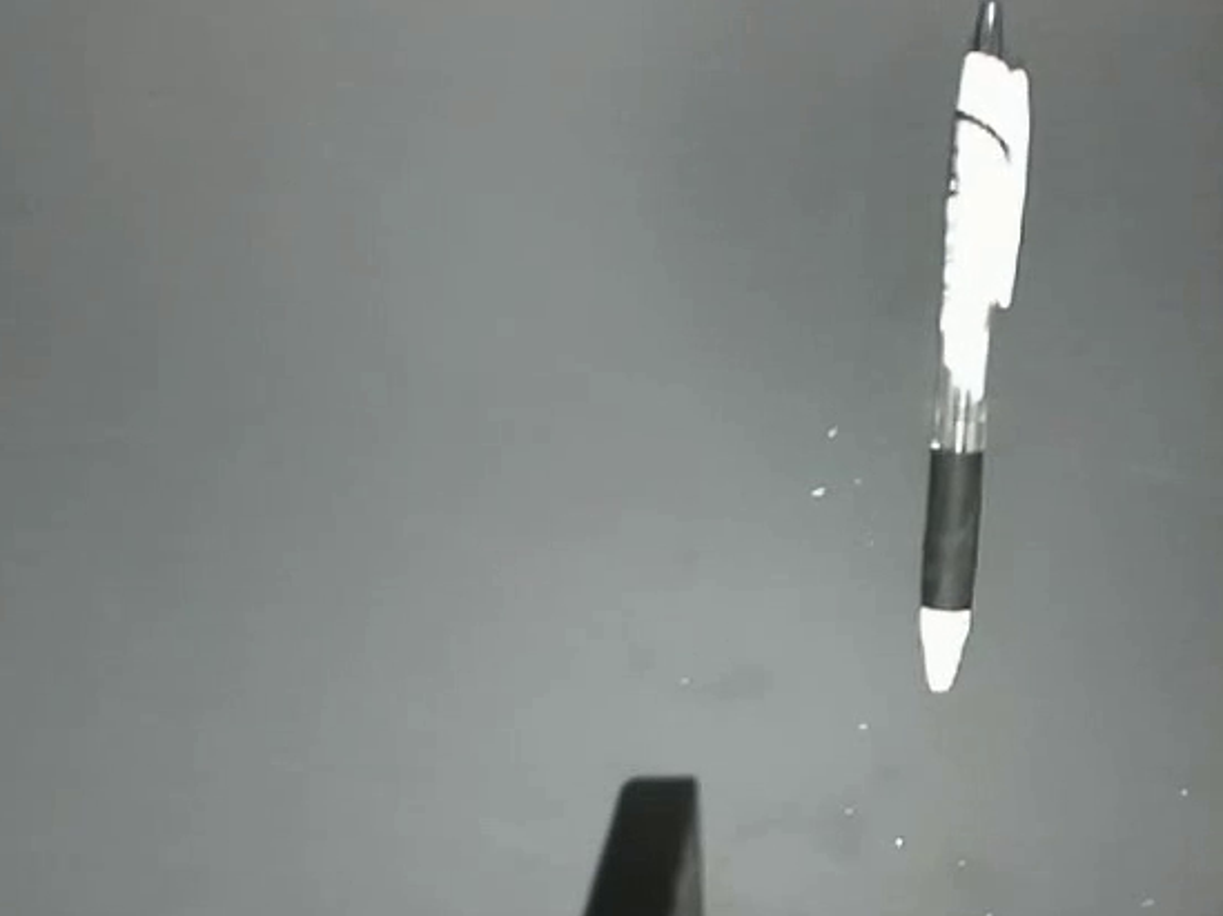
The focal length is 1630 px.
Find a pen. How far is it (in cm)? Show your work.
Location: (987, 90)
Endpoints: (947, 688), (1001, 6)
Size in pixels = √((1001 − 947)² + (688 − 6)²) = 684 px
Physical size ≈ 14.1 cm
Depth = focal length × physical size ÷ size in pixels = 1630 × 14.1 ÷ 684 = 33.6 cm
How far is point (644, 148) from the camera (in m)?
0.325
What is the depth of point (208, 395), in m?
0.341
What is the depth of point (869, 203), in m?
0.329
